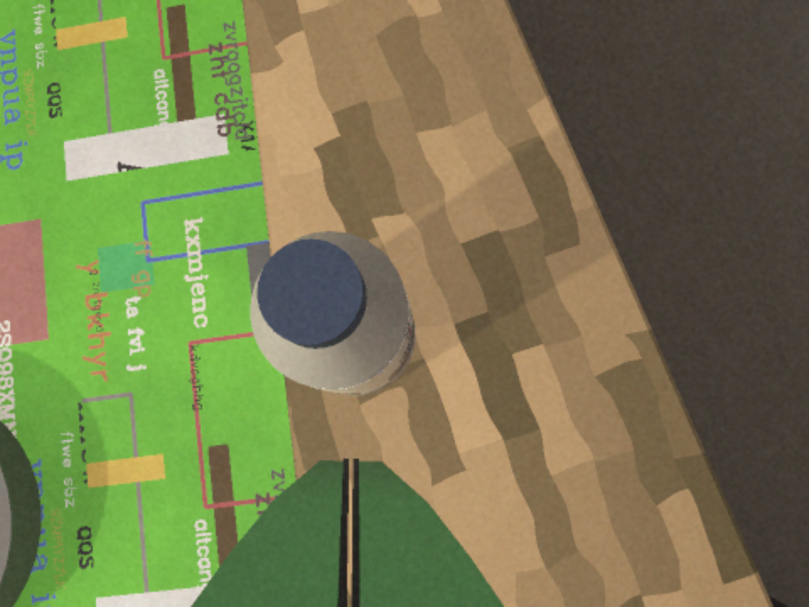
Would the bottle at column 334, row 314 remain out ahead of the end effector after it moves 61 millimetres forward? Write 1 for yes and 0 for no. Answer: 1
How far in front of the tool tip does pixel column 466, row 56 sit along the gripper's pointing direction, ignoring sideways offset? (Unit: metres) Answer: roughly 0.237 metres
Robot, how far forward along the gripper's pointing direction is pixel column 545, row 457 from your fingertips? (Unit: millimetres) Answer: roughly 165 millimetres
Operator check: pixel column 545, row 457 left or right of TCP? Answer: right
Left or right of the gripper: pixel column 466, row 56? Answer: right
